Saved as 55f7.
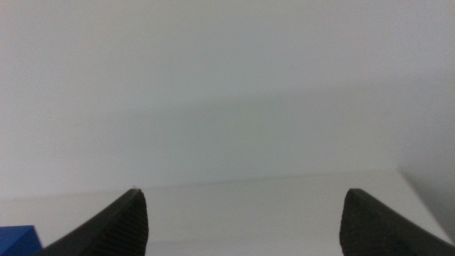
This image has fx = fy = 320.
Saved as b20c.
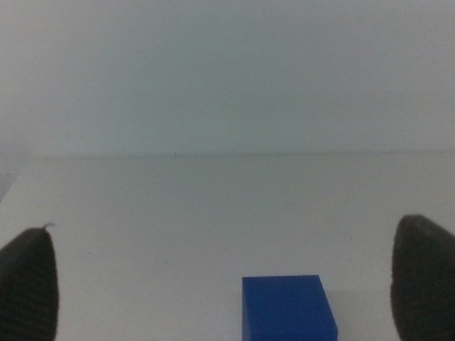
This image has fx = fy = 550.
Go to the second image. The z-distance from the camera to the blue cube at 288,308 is 336 mm.
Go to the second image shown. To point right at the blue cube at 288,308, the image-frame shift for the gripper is down.
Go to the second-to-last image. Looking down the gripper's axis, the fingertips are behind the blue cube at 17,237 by 176 mm.
